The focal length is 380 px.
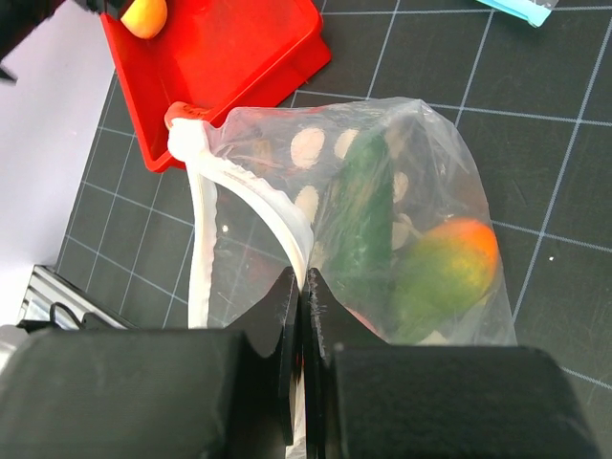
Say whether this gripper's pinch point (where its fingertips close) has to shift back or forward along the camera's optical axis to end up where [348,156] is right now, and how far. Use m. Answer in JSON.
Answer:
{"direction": "forward", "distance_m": 0.065}

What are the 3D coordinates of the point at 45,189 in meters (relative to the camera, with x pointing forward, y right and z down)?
(0.713, -0.504, -0.075)

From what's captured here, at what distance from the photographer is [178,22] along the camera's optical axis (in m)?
0.622

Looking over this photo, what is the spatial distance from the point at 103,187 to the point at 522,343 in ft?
2.229

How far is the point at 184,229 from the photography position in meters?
0.559

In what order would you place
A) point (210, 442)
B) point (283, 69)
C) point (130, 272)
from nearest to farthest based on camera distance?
1. point (210, 442)
2. point (283, 69)
3. point (130, 272)

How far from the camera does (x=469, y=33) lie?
15.54 inches

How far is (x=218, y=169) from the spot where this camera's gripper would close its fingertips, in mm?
55

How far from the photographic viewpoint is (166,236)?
575 millimetres

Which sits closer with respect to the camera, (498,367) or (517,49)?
(498,367)

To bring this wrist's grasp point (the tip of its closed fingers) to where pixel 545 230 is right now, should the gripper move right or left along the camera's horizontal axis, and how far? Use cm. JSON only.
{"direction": "right", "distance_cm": 22.0}

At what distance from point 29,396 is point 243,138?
0.164m

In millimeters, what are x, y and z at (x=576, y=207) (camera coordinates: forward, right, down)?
(330, 239, -20)

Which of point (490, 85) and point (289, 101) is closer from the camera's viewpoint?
point (490, 85)

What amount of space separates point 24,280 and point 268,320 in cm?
85.5

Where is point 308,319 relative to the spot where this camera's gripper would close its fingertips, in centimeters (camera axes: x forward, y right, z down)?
(-5.9, 0.3, 0.4)

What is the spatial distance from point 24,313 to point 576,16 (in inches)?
38.51

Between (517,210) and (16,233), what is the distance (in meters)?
0.823

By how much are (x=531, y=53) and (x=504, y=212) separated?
16.0 cm

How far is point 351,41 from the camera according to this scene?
0.464 meters

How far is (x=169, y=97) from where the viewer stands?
60.1 centimetres

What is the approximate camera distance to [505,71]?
37.3 cm

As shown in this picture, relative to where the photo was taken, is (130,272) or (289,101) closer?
(289,101)

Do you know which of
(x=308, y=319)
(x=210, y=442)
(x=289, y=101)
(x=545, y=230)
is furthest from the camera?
(x=289, y=101)

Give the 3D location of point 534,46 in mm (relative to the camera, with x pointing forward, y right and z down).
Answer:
(363, 222, -179)

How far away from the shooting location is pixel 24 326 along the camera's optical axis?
484mm

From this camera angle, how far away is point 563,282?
32.7 cm
